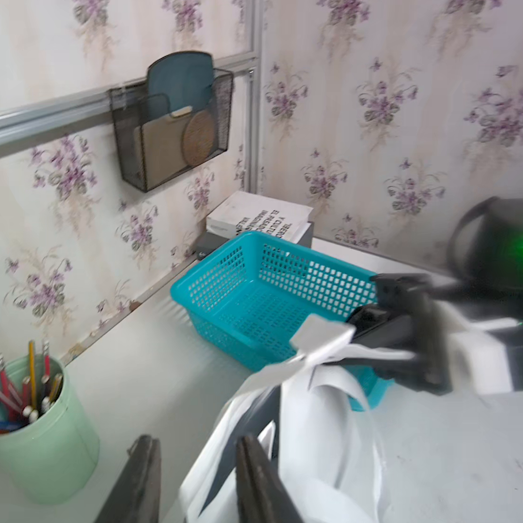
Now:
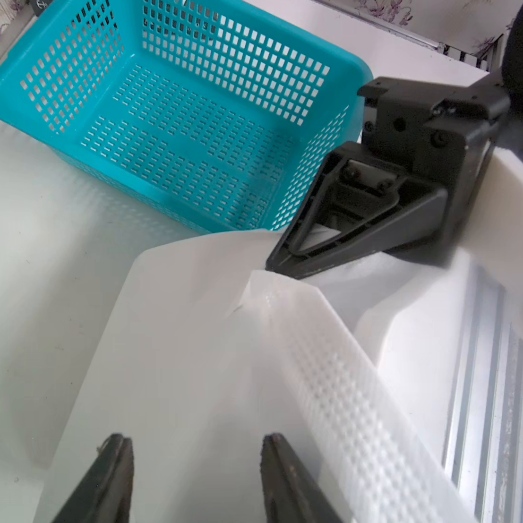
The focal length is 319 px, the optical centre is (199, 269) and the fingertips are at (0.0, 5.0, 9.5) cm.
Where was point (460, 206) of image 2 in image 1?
[422, 328]
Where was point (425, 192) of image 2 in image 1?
[398, 315]
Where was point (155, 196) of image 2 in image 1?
[252, 346]
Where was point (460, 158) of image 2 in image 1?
[410, 298]
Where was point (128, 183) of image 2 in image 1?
[238, 338]
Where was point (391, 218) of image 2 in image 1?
[384, 329]
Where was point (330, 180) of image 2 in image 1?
[354, 320]
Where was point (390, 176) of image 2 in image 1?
[383, 312]
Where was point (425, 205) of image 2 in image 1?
[403, 322]
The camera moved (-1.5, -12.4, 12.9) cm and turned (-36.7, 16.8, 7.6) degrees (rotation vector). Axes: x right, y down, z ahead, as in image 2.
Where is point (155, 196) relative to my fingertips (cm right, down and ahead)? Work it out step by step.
Match in image 1: (252, 346)
Lens distortion: small, but non-square pixels can throw off triangulation
Estimated depth ≈ 29.6 cm
Right of the camera ≈ -4.1 cm
Down from the camera ≈ -6.3 cm
Offset = (right, down, depth) - fingertips = (-4.1, -6.3, 29.6) - (0.0, 5.0, 9.5) = (-4.1, -11.3, 20.1) cm
Between the fingers? no
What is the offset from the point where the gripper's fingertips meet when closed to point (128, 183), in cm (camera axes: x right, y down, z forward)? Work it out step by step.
Match in image 1: (238, 338)
Lens distortion: small, but non-square pixels can throw off triangulation
Estimated depth ≈ 29.6 cm
Right of the camera ≈ -6.6 cm
Down from the camera ≈ -7.5 cm
Offset = (right, down, depth) - fingertips = (-6.6, -7.5, 29.6) - (0.0, 5.0, 9.5) = (-6.6, -12.5, 20.1) cm
Between the fingers? no
